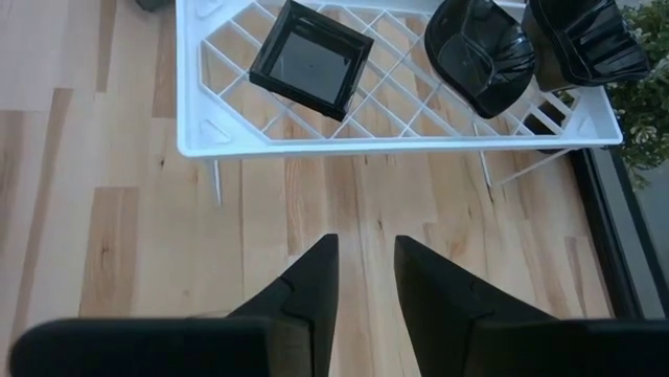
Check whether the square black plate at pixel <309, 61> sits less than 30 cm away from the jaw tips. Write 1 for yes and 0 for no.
1

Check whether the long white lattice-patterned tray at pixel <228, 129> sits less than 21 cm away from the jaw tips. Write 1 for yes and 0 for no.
1

